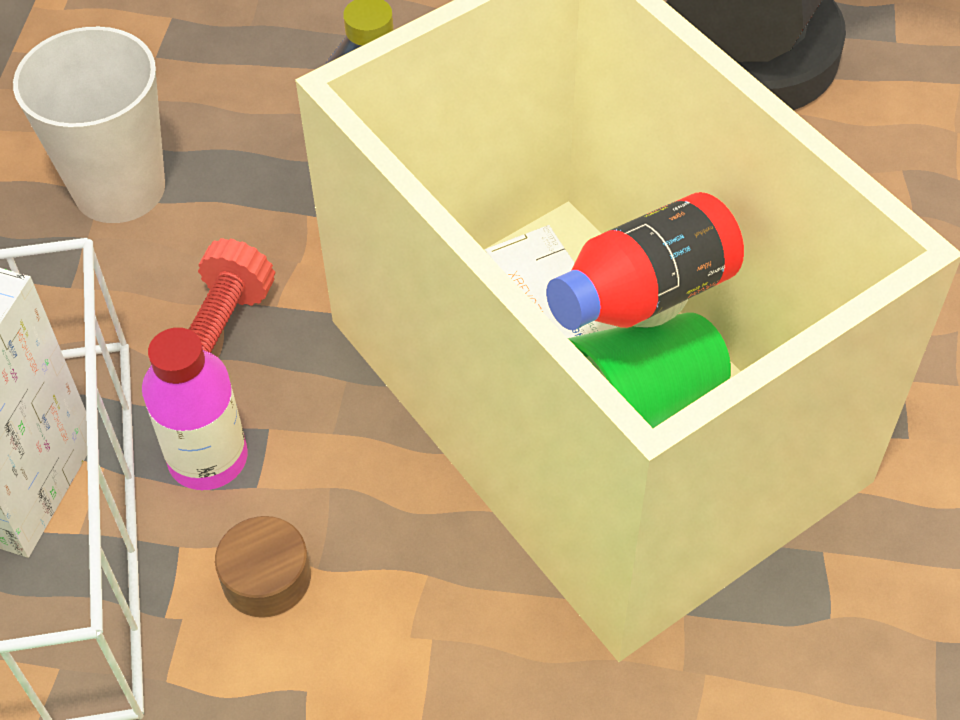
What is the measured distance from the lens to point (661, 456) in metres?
0.685

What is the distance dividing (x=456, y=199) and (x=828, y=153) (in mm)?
269

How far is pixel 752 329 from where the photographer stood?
0.931 metres

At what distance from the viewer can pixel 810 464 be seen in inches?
32.53

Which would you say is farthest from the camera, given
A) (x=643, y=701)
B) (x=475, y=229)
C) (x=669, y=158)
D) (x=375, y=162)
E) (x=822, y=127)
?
(x=822, y=127)

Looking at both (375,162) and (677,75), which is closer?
(375,162)

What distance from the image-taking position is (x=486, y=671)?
2.814ft

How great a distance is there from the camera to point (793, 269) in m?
0.858

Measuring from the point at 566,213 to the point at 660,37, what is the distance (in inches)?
8.51

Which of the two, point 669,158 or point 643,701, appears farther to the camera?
point 669,158

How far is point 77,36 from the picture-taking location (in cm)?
100.8

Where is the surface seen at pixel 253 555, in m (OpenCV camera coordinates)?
(-0.130, 0.112, 0.871)

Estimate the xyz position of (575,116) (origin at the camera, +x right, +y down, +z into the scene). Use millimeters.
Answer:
(62, -158, 984)

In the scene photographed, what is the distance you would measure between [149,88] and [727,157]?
376 mm

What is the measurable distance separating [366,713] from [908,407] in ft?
1.280

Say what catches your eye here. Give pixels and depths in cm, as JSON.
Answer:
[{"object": "cylinder", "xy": [263, 566], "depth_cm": 86.7}, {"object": "bottle", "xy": [649, 264], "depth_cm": 80.8}]

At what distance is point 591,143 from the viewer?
38.75 inches

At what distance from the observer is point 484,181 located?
3.201ft
